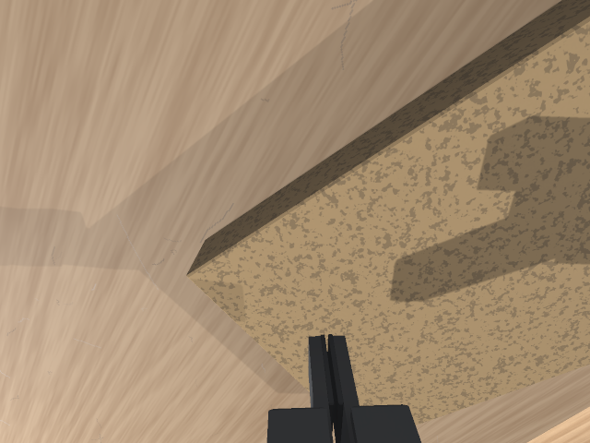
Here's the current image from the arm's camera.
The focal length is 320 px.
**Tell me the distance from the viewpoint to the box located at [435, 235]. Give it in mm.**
Approx. 106 mm

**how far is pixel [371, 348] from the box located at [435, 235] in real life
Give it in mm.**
Approx. 55 mm

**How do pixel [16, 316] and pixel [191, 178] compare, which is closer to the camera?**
Pixel [191, 178]

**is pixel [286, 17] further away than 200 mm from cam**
No

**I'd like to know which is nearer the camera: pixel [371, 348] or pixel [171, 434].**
Pixel [371, 348]

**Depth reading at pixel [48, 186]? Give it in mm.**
Approx. 132 mm

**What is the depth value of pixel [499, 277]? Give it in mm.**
Approx. 113 mm

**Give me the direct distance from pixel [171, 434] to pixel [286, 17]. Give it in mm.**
Approx. 243 mm

